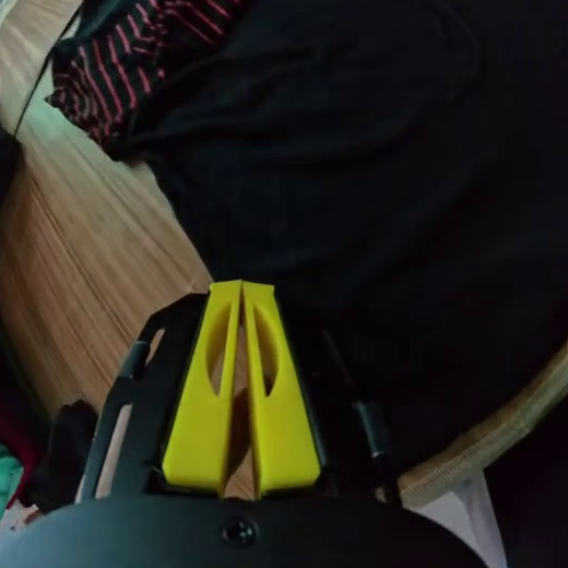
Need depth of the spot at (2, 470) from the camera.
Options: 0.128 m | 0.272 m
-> 0.272 m
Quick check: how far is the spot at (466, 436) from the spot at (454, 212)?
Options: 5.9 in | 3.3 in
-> 5.9 in
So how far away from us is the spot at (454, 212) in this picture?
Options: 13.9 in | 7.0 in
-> 7.0 in
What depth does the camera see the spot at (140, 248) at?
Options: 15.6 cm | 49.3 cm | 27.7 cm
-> 27.7 cm
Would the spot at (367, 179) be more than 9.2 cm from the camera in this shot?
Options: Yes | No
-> Yes
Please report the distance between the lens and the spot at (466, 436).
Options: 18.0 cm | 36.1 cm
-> 18.0 cm
